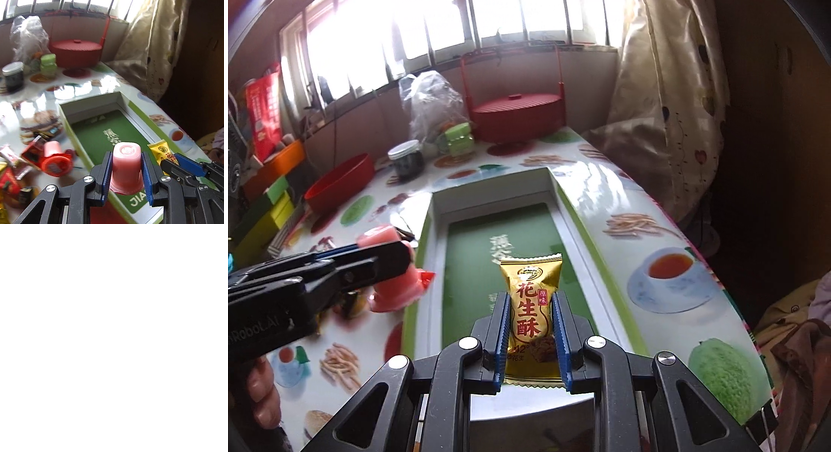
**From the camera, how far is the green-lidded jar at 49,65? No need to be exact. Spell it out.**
thirty-three centimetres

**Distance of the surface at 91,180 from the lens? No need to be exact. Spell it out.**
seven centimetres

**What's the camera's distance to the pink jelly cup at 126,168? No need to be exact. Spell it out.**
ten centimetres

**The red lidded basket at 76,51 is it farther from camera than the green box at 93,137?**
yes

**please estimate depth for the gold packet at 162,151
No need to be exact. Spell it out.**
sixteen centimetres

